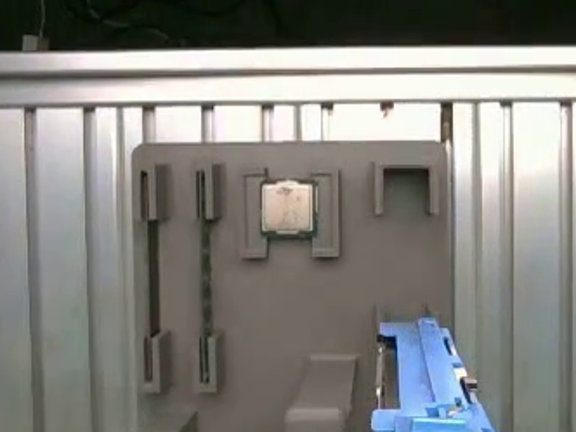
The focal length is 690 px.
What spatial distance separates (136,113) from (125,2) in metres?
0.947

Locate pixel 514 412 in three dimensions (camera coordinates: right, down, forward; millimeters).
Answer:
(153, 134, 449)

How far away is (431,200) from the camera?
41.3 centimetres

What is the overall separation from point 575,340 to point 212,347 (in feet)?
0.788

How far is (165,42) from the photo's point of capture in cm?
133.4

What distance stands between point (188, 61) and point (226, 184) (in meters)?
0.088

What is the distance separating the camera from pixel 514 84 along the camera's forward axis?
44.2 cm

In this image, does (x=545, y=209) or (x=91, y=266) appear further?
(x=91, y=266)

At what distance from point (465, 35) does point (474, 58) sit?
0.870 metres

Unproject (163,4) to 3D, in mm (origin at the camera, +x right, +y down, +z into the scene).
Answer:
(-228, -398, 1333)

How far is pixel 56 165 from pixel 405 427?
0.399 meters

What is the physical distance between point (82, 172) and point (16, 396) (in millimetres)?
160

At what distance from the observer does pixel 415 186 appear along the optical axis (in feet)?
1.463

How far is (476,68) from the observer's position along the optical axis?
17.55 inches

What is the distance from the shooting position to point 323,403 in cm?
33.4

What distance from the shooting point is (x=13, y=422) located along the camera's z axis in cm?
50.1

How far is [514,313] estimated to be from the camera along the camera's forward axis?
0.448 metres

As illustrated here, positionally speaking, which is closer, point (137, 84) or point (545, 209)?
point (545, 209)

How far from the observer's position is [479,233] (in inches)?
17.70

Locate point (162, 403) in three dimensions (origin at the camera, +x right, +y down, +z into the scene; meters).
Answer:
(-0.081, 0.124, 0.470)

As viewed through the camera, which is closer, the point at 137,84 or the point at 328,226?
the point at 328,226
